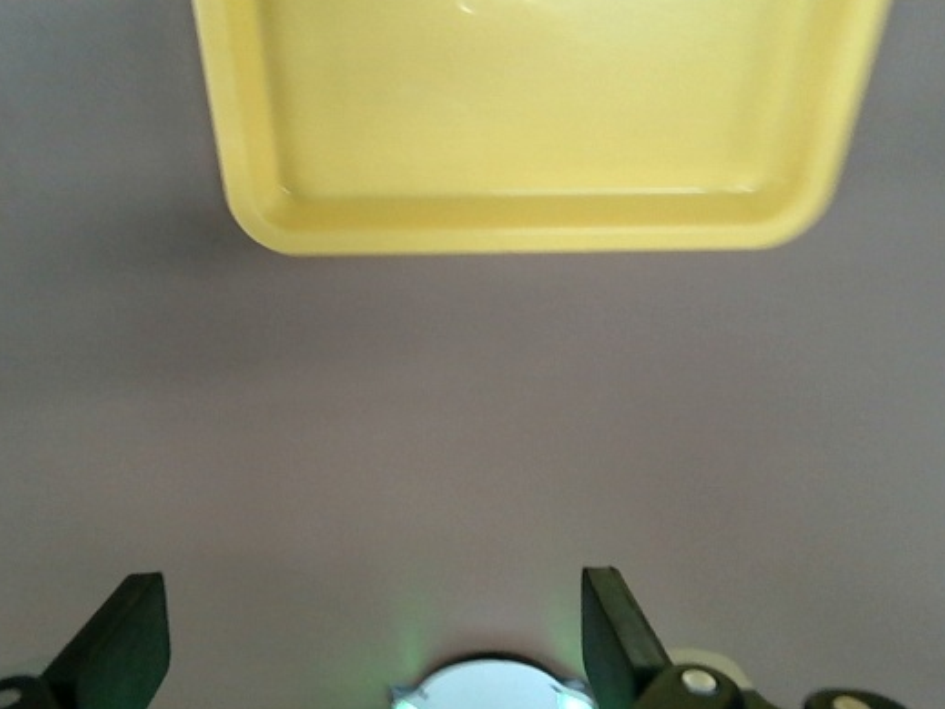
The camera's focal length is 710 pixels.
the yellow tray at x=536, y=68 horizontal side vs hand: right
Up or down in image to aim the gripper at the yellow tray at x=536, y=68: up
lens-to-yellow tray at x=536, y=68 distance (m): 0.377
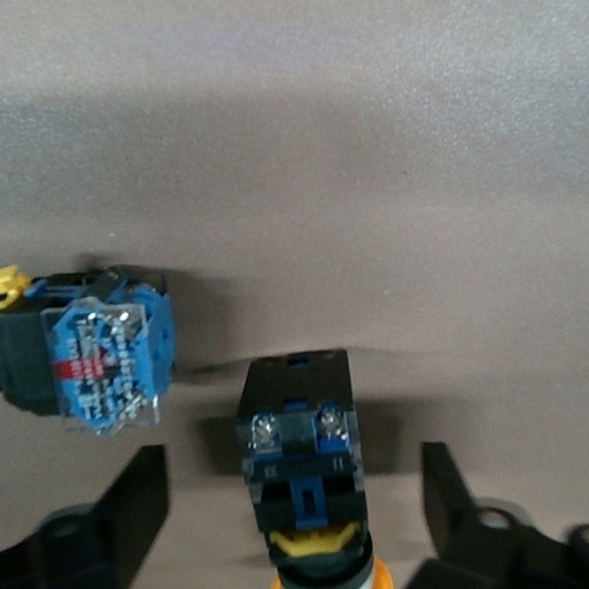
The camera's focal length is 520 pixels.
lens-to-yellow-capped switch at x=305, y=464 distance (m): 0.127
